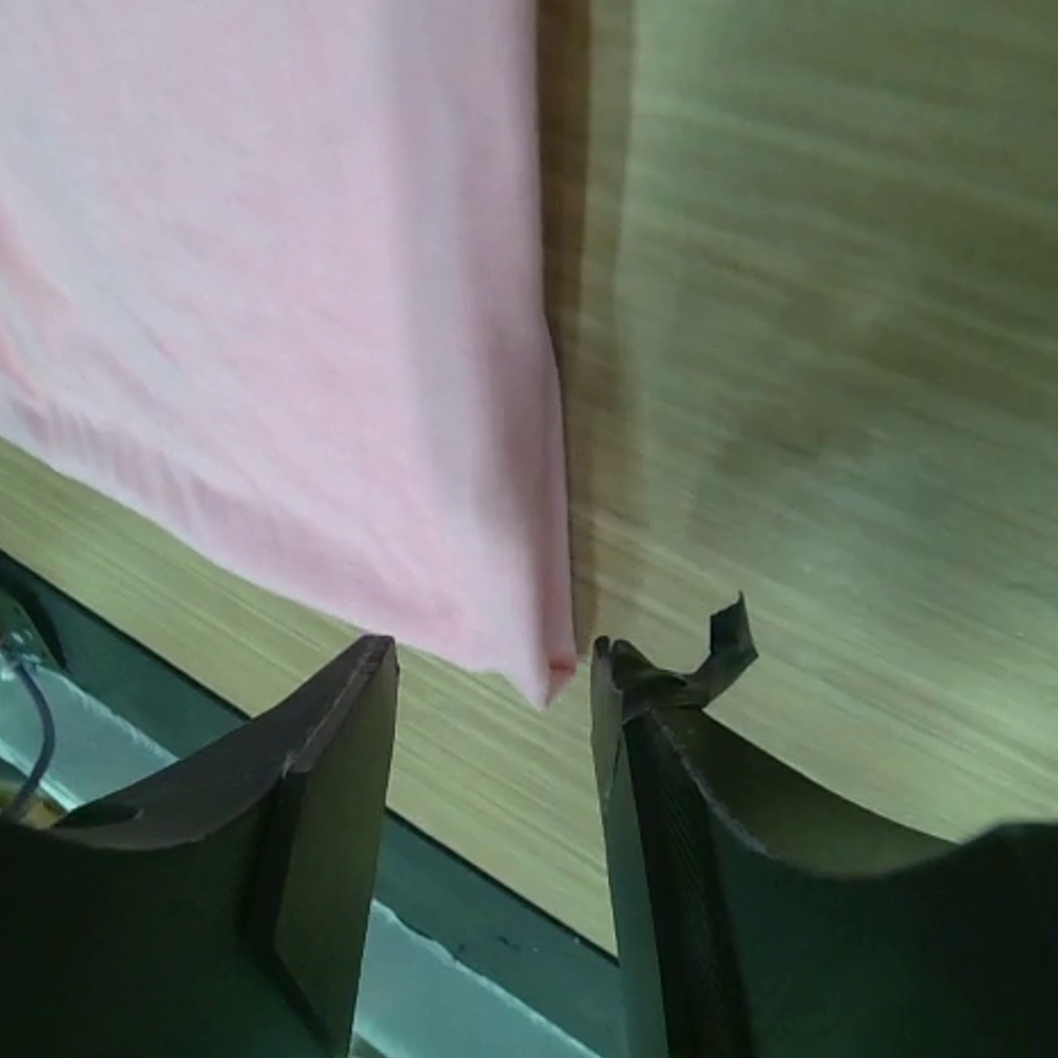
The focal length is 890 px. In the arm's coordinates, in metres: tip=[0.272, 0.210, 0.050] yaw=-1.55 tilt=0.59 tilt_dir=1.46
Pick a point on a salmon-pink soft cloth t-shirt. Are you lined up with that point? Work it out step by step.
Salmon-pink soft cloth t-shirt: pixel (210, 244)
Where the gripper would land: (607, 514)
Error right in the image ~ -0.081 m
Error up in the image ~ 0.039 m
Image right, in the arm's axes = (cos(yaw), sin(yaw)) = (cos(-1.55), sin(-1.55)) = (0.021, -1.000)
Image up, in the arm's axes = (-sin(yaw), cos(yaw)) = (1.000, 0.021)
Move = error right * image right + error up * image up = -0.081 * (0.021, -1.000) + 0.039 * (1.000, 0.021) = (0.037, 0.082) m
Goal = tip + move = (0.272, 0.210) + (0.037, 0.082) = (0.309, 0.292) m
Distance to move = sqrt(0.037**2 + 0.082**2) = 0.090 m
Lined up (within 0.02 m)? 0.090 >= 0.02, so no
